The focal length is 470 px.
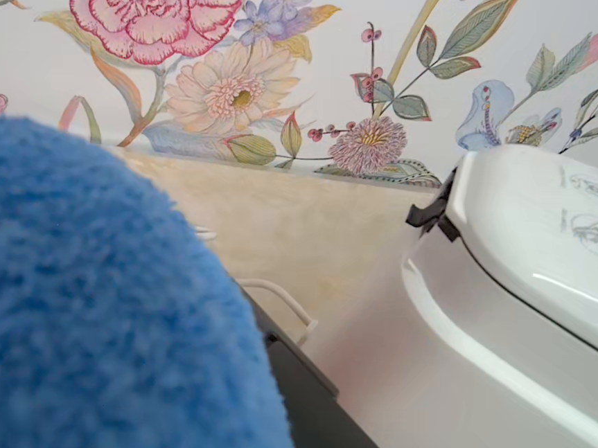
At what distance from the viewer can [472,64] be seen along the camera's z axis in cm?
57.7

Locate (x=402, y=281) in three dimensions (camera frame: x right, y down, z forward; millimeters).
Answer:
(44, 25, 241)

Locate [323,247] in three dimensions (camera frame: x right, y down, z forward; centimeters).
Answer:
(1.9, 2.3, 51.8)

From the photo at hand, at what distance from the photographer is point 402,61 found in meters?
0.548

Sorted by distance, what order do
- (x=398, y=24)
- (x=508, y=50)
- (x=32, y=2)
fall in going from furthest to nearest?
(x=508, y=50)
(x=398, y=24)
(x=32, y=2)

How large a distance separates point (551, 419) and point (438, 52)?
41.0cm

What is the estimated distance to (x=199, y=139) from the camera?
0.543 metres

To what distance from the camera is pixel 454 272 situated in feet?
0.730

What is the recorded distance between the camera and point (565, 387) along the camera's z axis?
0.722 feet

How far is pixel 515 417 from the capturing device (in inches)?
8.98

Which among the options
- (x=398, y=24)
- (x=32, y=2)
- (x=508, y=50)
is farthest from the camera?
(x=508, y=50)

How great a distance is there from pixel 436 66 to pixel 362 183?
158mm

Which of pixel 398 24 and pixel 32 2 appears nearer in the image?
pixel 32 2

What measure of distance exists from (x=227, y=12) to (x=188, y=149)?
15.8cm

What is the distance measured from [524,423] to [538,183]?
0.309 ft

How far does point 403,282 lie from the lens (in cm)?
24.0

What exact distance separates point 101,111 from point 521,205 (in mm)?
410

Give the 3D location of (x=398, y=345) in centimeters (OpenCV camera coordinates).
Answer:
(4.2, 5.4, 24.3)

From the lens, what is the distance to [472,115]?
0.633m

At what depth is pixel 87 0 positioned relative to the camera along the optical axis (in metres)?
0.397

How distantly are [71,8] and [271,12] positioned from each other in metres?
0.191

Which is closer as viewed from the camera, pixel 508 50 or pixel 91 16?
pixel 91 16
